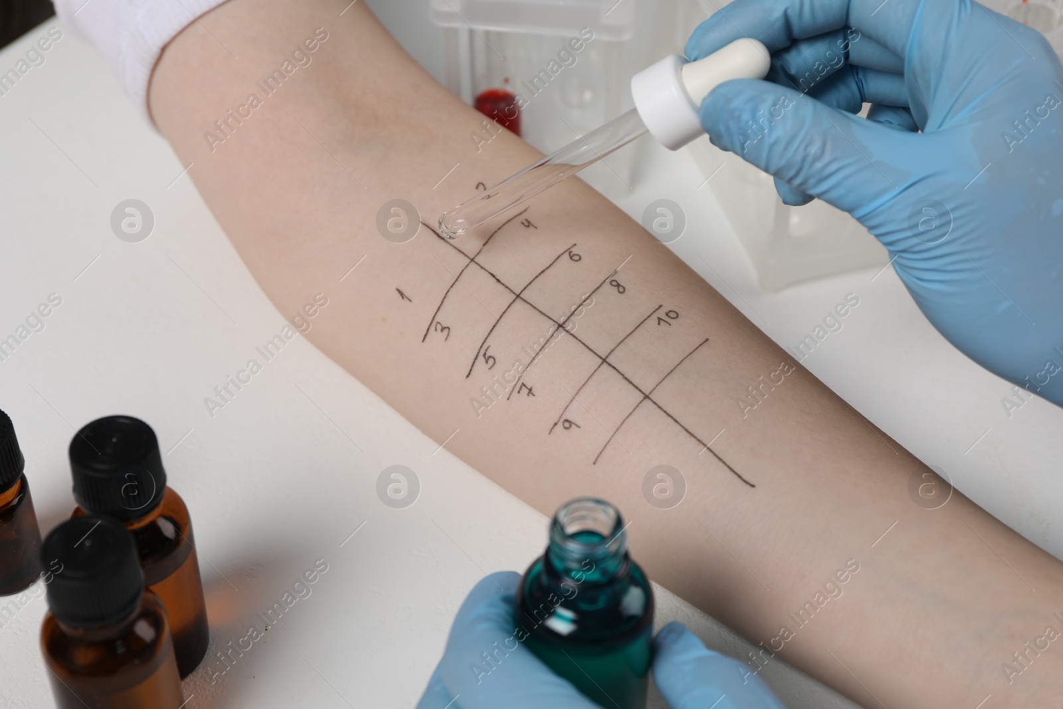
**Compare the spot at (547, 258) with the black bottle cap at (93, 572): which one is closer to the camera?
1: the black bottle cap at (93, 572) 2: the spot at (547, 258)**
1: the black bottle cap at (93, 572)

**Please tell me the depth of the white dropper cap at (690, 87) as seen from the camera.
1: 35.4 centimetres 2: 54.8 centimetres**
1: 35.4 centimetres

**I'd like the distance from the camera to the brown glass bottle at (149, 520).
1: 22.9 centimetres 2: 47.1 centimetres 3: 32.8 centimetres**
3: 32.8 centimetres

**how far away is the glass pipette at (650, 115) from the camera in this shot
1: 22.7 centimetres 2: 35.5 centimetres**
2: 35.5 centimetres

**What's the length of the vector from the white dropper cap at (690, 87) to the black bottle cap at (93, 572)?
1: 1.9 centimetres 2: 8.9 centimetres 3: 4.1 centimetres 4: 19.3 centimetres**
4: 19.3 centimetres

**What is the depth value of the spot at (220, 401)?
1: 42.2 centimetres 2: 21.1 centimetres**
1: 42.2 centimetres

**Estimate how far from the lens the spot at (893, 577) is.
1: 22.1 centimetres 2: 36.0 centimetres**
2: 36.0 centimetres

